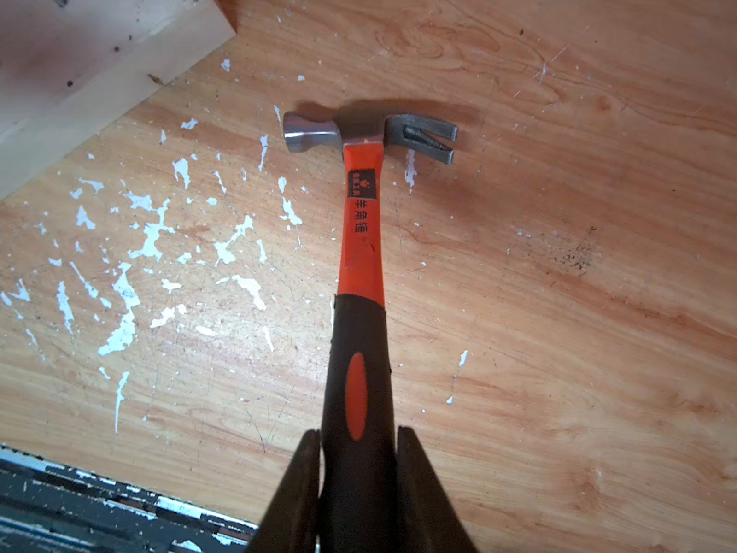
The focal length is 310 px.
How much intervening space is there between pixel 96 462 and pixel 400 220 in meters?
0.304

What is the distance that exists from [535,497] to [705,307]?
0.627ft

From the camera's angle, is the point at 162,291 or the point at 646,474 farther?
the point at 646,474

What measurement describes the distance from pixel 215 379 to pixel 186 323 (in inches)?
1.82

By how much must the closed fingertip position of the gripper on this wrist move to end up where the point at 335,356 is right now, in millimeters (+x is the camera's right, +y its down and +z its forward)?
(-8, -26, 1)

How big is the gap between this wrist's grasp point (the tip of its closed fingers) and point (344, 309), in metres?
0.040

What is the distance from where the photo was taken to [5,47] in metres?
0.167

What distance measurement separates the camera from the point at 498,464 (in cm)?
26.0

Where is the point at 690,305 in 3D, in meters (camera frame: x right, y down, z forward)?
(0.244, 0.020, 0.243)

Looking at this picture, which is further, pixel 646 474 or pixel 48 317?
pixel 646 474

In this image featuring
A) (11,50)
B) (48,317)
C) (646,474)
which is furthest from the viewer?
(646,474)

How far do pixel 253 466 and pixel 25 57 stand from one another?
0.962ft

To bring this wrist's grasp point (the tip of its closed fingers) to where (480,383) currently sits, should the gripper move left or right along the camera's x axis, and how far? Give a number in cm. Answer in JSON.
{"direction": "right", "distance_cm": 9.0}

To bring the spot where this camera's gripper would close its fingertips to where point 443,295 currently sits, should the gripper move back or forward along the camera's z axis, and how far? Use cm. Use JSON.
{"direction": "forward", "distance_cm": 13.9}

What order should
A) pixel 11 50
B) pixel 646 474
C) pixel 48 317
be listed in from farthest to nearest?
pixel 646 474
pixel 48 317
pixel 11 50

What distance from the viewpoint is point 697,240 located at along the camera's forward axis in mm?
235

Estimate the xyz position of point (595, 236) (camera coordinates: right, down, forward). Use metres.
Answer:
(0.166, -0.028, 0.232)

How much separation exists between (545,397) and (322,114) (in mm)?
262

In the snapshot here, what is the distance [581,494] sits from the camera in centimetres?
26.7

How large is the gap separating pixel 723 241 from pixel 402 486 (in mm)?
314

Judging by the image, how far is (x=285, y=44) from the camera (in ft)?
0.669

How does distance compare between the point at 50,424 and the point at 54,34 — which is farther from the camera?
the point at 50,424

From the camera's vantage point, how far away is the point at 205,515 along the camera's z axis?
0.259 metres

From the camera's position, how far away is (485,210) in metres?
0.226

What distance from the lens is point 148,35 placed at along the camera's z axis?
0.168m

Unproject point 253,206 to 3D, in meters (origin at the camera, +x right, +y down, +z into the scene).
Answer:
(-0.084, -0.048, 0.220)

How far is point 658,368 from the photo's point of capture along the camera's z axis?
25.1 cm
